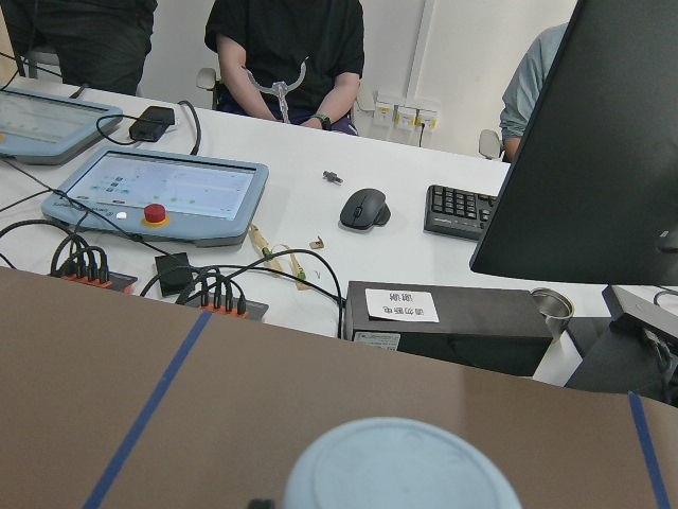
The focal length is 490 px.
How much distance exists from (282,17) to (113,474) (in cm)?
146.8

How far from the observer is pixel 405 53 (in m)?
2.141

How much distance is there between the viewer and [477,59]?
6.938 feet

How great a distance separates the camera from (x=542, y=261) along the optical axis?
504 millimetres

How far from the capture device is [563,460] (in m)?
0.387

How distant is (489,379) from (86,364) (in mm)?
351

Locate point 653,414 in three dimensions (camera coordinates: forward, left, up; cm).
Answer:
(42.8, -27.4, -14.1)

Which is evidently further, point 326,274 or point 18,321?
point 326,274

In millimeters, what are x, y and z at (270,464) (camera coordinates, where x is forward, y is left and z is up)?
(359, 51, -155)

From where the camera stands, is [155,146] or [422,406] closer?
[422,406]

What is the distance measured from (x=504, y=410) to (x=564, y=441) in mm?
50

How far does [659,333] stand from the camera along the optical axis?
59.6 cm

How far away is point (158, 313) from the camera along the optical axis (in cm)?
46.4

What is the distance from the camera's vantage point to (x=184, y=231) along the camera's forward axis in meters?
0.687

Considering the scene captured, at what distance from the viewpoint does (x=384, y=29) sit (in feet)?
6.881

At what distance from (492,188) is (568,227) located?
0.495 metres

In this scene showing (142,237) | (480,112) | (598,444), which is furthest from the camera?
(480,112)

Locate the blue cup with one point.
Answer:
(403, 466)
